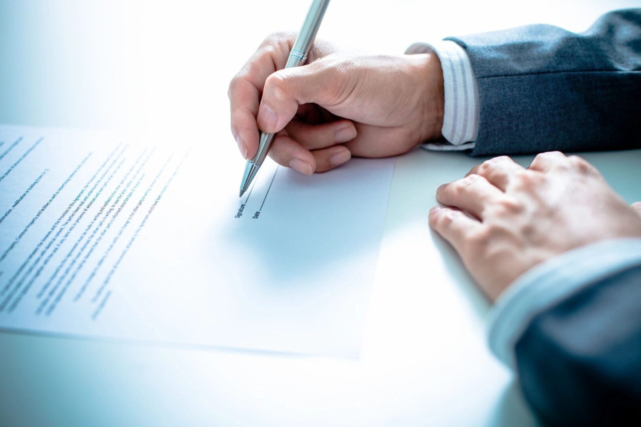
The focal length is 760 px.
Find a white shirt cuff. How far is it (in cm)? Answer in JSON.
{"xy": [455, 93], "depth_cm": 51.2}
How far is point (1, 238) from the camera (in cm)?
46.8
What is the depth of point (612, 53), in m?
0.519
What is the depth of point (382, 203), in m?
0.481
